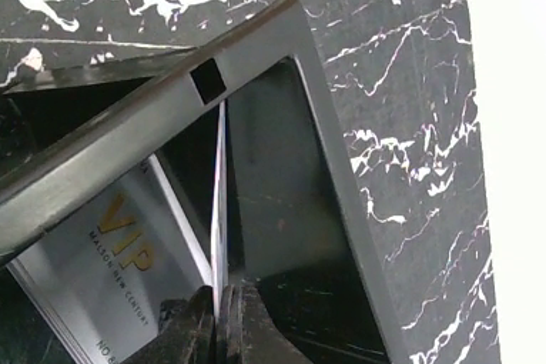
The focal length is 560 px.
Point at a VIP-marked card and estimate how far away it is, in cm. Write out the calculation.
Location: (116, 269)
Edges: (48, 323), (186, 221)
Size in the image = sqrt((186 - 48)^2 + (323 - 221)^2) = 172 px
True size: about 5.5 cm
Distance = focal length * true size / size in the image = 560 * 5.5 / 172 = 17.9 cm
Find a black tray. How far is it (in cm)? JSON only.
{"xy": [151, 126], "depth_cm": 9.7}
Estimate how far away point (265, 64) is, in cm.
11.4
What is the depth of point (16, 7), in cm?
15.4
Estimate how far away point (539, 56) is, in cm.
36.4
